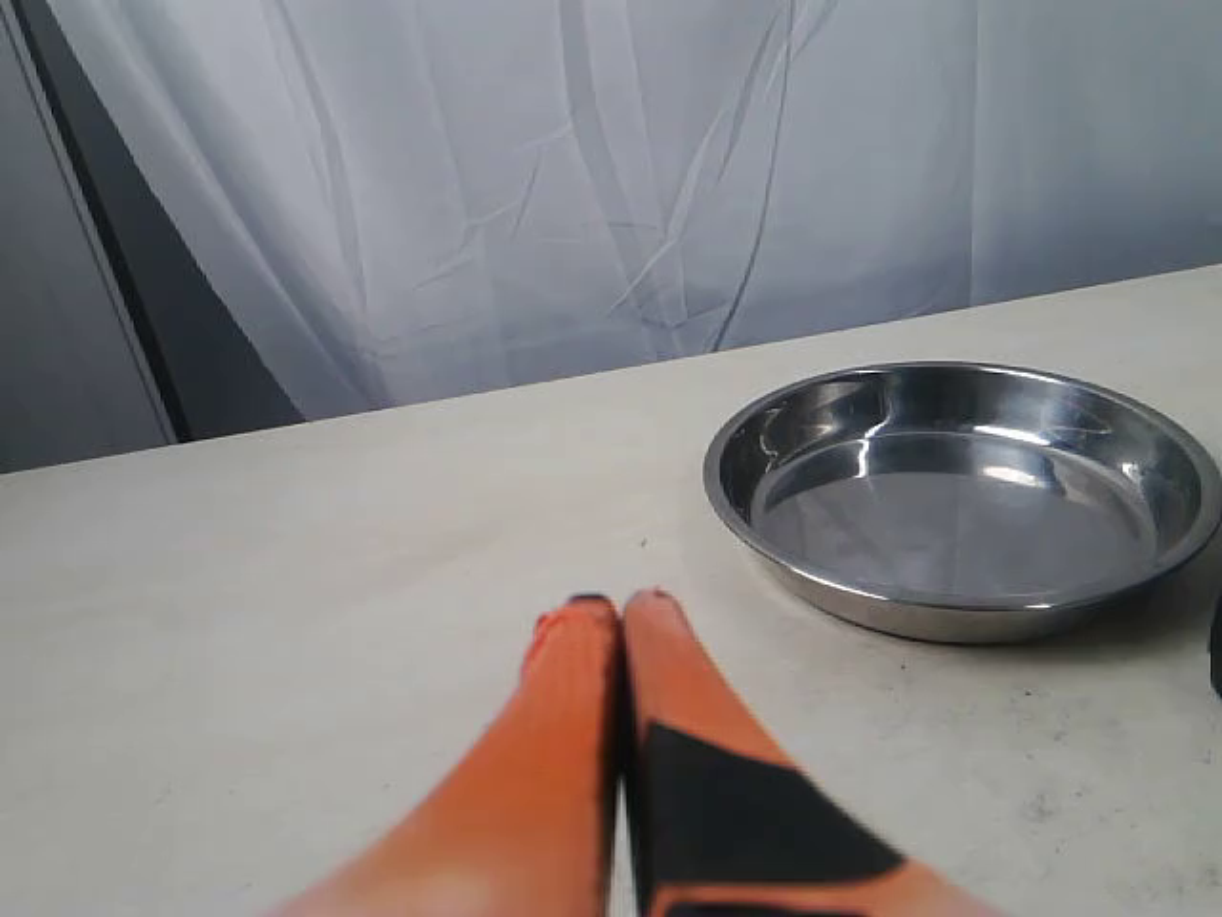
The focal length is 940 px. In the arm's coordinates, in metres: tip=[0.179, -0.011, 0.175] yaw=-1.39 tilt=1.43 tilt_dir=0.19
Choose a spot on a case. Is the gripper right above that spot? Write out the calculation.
Case: at (1215, 658)
Where the gripper would land: below the picture
Error right in the picture ≈ 0.225 m
Error up in the picture ≈ 0.194 m
Picture right, in the arm's axes = (cos(yaw), sin(yaw)) = (cos(-1.39), sin(-1.39)) = (0.180, -0.984)
Picture up, in the arm's axes = (-sin(yaw), cos(yaw)) = (0.984, 0.180)
Move = error right × picture right + error up × picture up = 0.225 × (0.180, -0.984) + 0.194 × (0.984, 0.180) = (0.231, -0.186) m
Goal = tip + move = (0.179, -0.011) + (0.231, -0.186) = (0.410, -0.197) m
Distance to move = √(0.231² + (-0.186)²) = 0.297 m
Lined up (within 0.02 m)? 0.297 ≥ 0.02, so no
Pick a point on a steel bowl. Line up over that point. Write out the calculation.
Steel bowl: at (955, 516)
Where the gripper would land: below the picture
Error right in the picture ≈ 0.168 m
Error up in the picture ≈ 0.324 m
Picture right, in the arm's axes = (cos(yaw), sin(yaw)) = (cos(-1.39), sin(-1.39)) = (0.180, -0.984)
Picture up, in the arm's axes = (-sin(yaw), cos(yaw)) = (0.984, 0.180)
Move = error right × picture right + error up × picture up = 0.168 × (0.180, -0.984) + 0.324 × (0.984, 0.180) = (0.349, -0.107) m
Goal = tip + move = (0.179, -0.011) + (0.349, -0.107) = (0.528, -0.118) m
Distance to move = √(0.349² + (-0.107)²) = 0.365 m
Lined up before moving (within 0.02 m)? 0.365 ≥ 0.02, so no
